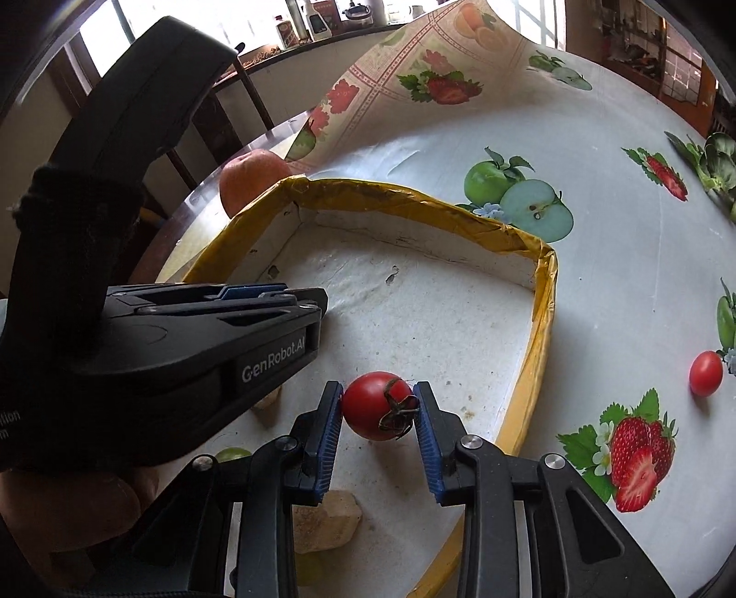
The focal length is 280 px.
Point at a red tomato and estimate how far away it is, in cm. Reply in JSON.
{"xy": [375, 405], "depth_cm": 10.1}
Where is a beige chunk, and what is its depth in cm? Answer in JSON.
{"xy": [322, 520], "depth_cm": 8.5}
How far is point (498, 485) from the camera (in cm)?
5.7
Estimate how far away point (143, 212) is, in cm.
76.2
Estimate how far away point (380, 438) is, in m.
0.107
